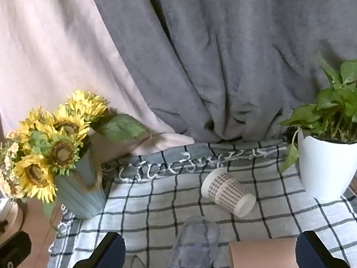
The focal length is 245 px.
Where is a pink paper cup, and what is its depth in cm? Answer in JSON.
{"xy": [264, 262], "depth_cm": 32.2}
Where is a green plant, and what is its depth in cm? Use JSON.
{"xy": [330, 165], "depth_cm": 39.5}
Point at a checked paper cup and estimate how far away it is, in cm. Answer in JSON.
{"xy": [228, 192], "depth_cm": 45.2}
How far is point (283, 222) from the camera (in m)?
0.44
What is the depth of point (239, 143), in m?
0.60
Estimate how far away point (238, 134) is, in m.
0.60
